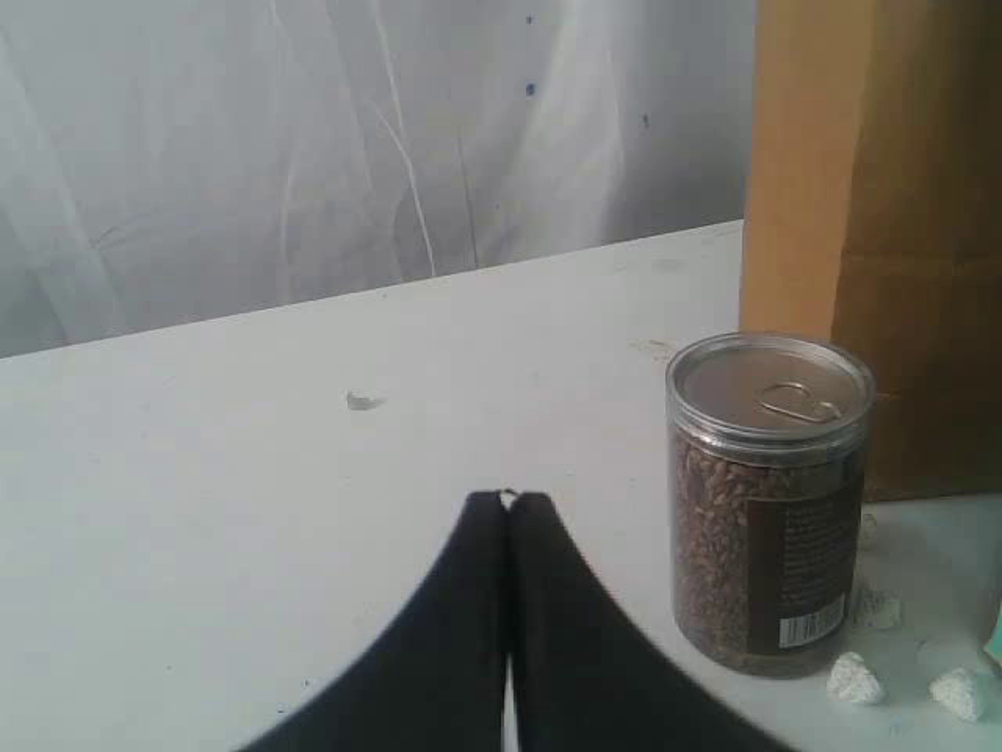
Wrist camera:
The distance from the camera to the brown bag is 11.8 inches.
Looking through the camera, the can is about 10.6 inches away.
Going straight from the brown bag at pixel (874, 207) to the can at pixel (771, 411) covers 3.8 inches.
